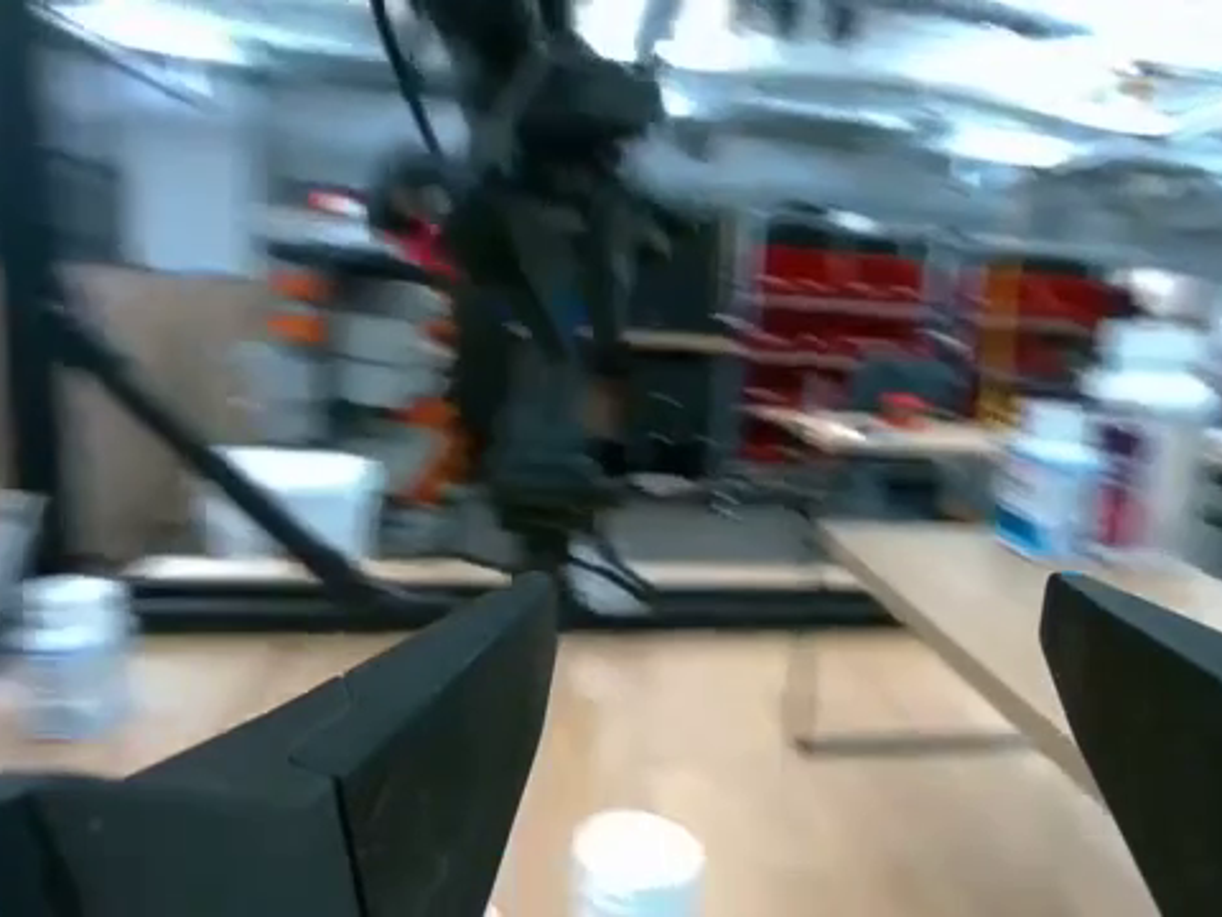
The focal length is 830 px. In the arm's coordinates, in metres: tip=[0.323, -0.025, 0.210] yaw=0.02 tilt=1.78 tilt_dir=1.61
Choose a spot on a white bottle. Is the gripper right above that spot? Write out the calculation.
White bottle: at (1047, 480)
Where the gripper would land: below the image
Offset right in the image: about 0.161 m
Offset up in the image: about 0.314 m
Image right, in the arm's axes = (cos(yaw), sin(yaw)) = (cos(0.02), sin(0.02)) = (1.000, 0.020)
Image up, in the arm's axes = (-sin(yaw), cos(yaw)) = (-0.020, 1.000)
Move = offset right * image right + offset up * image up = 0.161 * (1.000, 0.020) + 0.314 * (-0.020, 1.000) = (0.155, 0.317) m
Goal = tip + move = (0.323, -0.025) + (0.155, 0.317) = (0.478, 0.292) m
Length of the move = sqrt(0.155^2 + 0.317^2) = 0.353 m
Lined up (within 0.02 m)? 0.353 >= 0.02, so no
